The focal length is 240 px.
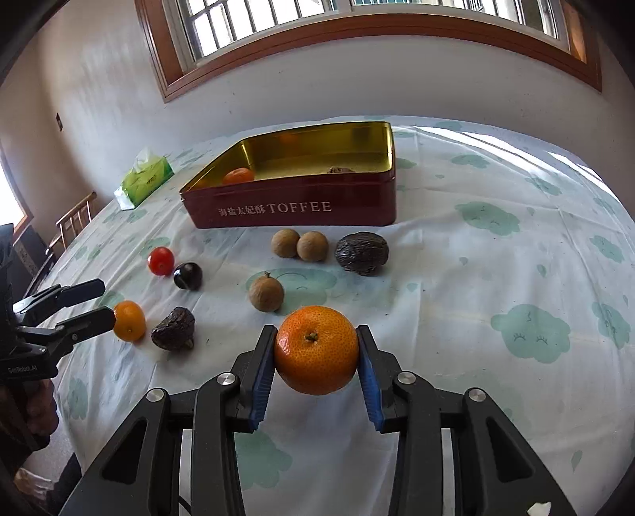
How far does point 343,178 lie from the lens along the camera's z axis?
0.602ft

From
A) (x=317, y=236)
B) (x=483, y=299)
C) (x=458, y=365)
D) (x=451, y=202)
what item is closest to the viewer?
(x=458, y=365)

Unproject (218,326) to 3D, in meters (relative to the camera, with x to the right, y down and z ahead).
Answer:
(-0.072, 0.041, 0.167)

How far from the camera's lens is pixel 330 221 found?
0.218 m

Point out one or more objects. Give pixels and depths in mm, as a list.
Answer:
- tin (293, 206): 215 mm
- tangerine (316, 349): 94 mm

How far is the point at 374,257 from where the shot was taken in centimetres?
15.7

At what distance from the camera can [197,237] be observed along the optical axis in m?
0.257

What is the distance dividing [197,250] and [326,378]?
8.20 inches

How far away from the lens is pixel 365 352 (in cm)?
9.4

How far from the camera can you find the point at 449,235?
7.20 inches

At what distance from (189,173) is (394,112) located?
0.538 m

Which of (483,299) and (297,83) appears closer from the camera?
(483,299)

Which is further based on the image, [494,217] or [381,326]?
[494,217]

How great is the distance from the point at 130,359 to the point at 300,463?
16.6 cm

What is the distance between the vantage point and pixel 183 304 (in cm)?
19.0

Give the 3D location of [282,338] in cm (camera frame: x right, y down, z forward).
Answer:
(-1.4, 2.9, 10.2)

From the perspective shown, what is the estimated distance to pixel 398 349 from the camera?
5.14 inches

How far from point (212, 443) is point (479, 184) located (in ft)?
1.046
